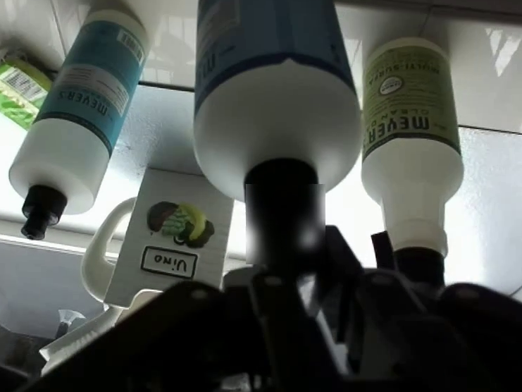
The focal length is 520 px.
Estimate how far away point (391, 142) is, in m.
0.353
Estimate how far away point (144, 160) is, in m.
0.594
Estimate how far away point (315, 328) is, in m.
0.101
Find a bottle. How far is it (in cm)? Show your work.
Location: (57, 171)
Endpoints: (41, 107), (114, 145)
Apparent size = √((114 - 41)² + (145 - 107)²) = 82 px
True size ≈ 5.8 cm
Distance from the camera = focal length × true size / apparent size = 520 × 5.8 / 82 = 36.8 cm
